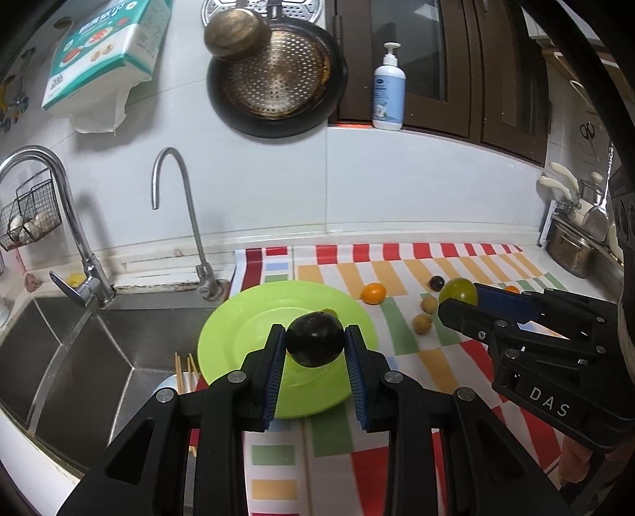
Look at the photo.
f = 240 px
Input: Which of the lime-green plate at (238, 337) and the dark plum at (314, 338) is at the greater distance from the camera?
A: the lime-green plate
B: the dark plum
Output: A
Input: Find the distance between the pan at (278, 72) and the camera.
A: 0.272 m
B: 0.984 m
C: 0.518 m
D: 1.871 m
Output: A
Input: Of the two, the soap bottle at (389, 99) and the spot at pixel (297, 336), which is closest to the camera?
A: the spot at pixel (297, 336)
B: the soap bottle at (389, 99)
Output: A
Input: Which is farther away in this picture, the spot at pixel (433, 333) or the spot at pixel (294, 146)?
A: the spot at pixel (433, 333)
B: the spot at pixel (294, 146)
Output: B
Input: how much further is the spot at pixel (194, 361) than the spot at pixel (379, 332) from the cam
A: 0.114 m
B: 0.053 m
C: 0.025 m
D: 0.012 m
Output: A
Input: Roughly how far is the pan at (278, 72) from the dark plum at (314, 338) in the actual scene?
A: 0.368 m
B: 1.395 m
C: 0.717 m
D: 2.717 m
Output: A
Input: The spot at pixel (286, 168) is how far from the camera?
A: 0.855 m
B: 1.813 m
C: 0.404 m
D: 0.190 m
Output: C
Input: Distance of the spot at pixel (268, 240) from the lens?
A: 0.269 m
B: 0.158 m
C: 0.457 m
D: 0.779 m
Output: C
